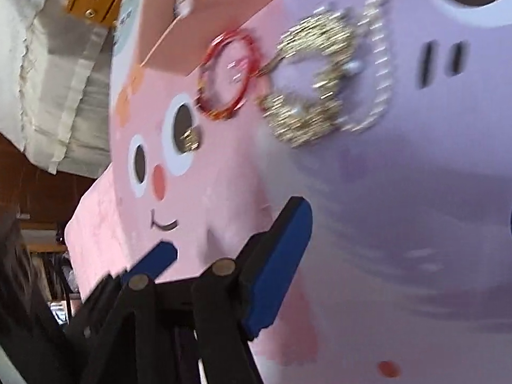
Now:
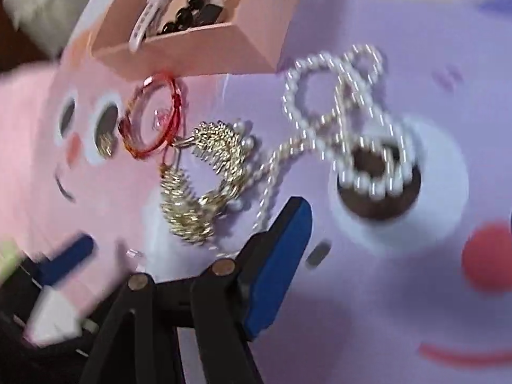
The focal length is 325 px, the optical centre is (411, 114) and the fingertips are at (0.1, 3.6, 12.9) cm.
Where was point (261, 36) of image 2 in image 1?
out of view
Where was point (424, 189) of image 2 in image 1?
out of view
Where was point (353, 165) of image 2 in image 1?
out of view
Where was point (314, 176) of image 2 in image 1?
[418, 0]
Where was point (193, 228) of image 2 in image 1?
[319, 121]
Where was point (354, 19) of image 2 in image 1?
out of view
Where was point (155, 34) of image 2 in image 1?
out of view
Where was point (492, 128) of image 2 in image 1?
out of view
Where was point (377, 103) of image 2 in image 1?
out of view
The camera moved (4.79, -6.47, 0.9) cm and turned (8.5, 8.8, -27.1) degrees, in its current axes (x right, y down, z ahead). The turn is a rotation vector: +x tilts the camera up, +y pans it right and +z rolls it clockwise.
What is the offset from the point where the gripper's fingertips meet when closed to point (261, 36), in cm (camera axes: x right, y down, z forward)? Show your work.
Same point in image 1: out of view, so can't triangulate
Estimated depth: about 16.0 cm
Right of the camera: about -8.2 cm
Down from the camera: about -4.2 cm
Offset = (right, down, depth) - fingertips = (-8.2, -4.2, 16.0) - (0.1, 3.6, 12.9) = (-8.3, -7.8, 3.1) cm
Is that point where the fingertips would close? no
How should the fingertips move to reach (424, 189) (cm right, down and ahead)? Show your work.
Same point in image 1: out of view, so can't triangulate
Estimated depth: about 14.8 cm
Right of the camera = (x - centre x) * depth / focal length = (424 - 411) * 14.8 / 325 = 0.6 cm
Down from the camera = (y - centre y) * depth / focal length = (189 - 114) * 14.8 / 325 = 3.4 cm
Offset = (right, down, depth) - fingertips = (0.6, 3.4, 14.8) - (0.1, 3.6, 12.9) = (0.5, -0.2, 1.9) cm
Is that point where the fingertips would close? no
